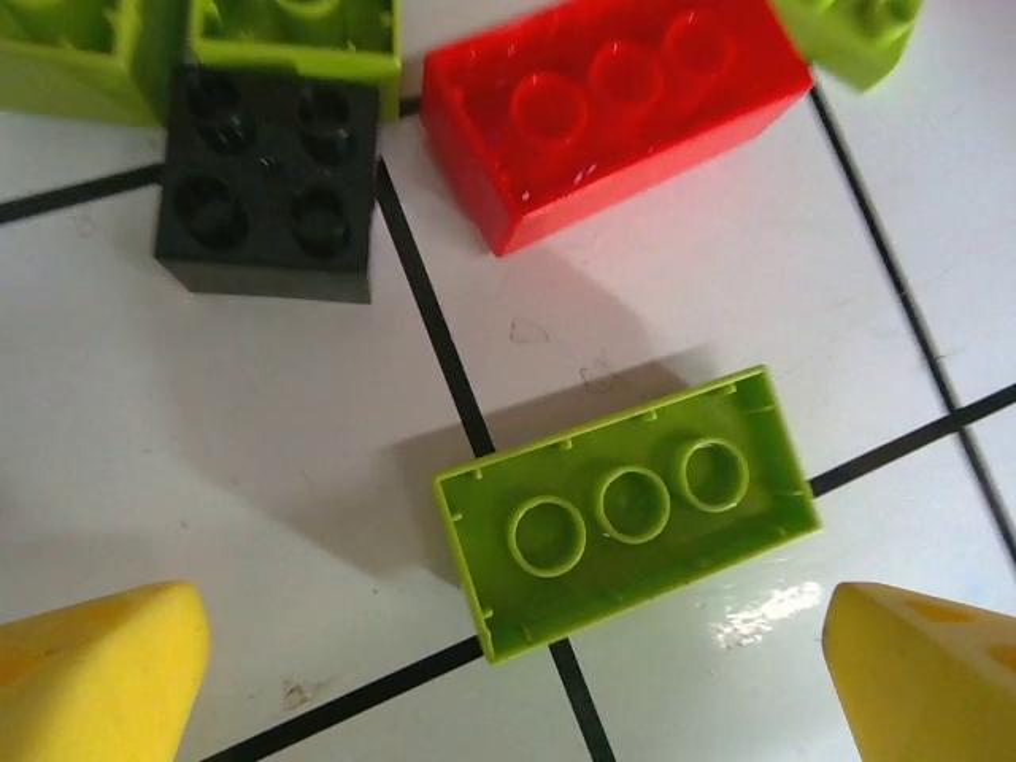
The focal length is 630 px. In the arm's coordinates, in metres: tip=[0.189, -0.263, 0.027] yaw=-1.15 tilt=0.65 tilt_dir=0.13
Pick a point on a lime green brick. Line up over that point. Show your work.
Lime green brick: at (577, 524)
Going straight down, the gripper lands at: (497, 597)
Gap right in the picture ≈ 0.012 m
Gap up in the picture ≈ 0.013 m
Picture right, in the arm's axes = (cos(yaw), sin(yaw)) = (cos(-1.15), sin(-1.15)) = (0.408, -0.913)
Picture up, in the arm's axes = (-sin(yaw), cos(yaw)) = (0.913, 0.408)
Move = gap right × picture right + gap up × picture up = 0.012 × (0.408, -0.913) + 0.013 × (0.913, 0.408) = (0.017, -0.006) m
Target = tip + move = (0.189, -0.263) + (0.017, -0.006) = (0.206, -0.269) m
Distance to move = √(0.017² + (-0.006)²) = 0.018 m
Lined up before the move (within 0.02 m)? 0.018 < 0.02, so yes
